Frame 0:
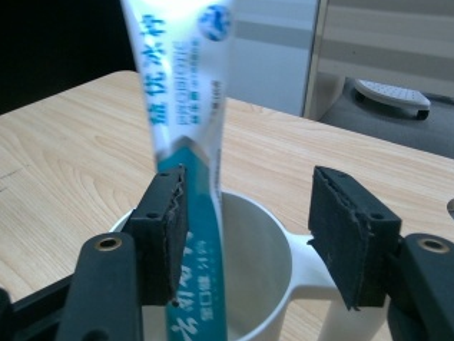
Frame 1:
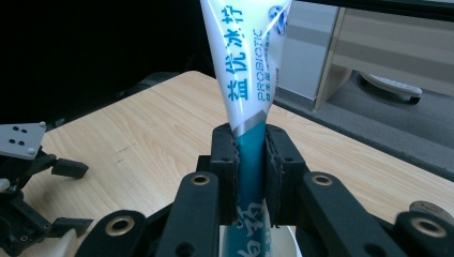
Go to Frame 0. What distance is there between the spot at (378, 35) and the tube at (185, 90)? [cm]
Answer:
The tube at (185, 90) lies at a distance from the spot at (378, 35) of about 126.4 centimeters.
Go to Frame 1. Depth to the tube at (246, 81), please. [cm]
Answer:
The estimated depth of the tube at (246, 81) from the camera is 8.9 centimeters.
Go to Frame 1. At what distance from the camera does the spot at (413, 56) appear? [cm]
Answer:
Seen from the camera, the spot at (413, 56) lies at a depth of 105.0 centimeters.
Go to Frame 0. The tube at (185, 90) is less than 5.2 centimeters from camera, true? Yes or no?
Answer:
No
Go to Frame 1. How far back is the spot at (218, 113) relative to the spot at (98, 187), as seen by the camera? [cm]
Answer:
The camera's distance to the spot at (218, 113) is greater than its distance to the spot at (98, 187) by 13.8 centimeters.
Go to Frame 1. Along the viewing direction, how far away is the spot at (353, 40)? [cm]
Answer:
The depth of the spot at (353, 40) is 117.9 centimeters.
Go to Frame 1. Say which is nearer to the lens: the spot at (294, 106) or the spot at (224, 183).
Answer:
For the spot at (294, 106) versus the spot at (224, 183), closer to the camera is the spot at (224, 183).
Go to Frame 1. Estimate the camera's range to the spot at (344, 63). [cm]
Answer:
The range from the camera to the spot at (344, 63) is 126.9 centimeters.
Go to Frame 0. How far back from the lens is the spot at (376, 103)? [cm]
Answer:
The range from the camera to the spot at (376, 103) is 181.7 centimeters.
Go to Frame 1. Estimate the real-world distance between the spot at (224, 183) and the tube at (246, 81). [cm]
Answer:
The spot at (224, 183) and the tube at (246, 81) sit about 3.9 centimeters from each other.
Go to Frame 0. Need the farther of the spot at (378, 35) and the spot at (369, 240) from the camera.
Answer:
From the camera's viewpoint, the farther of the spot at (378, 35) and the spot at (369, 240) is the spot at (378, 35).
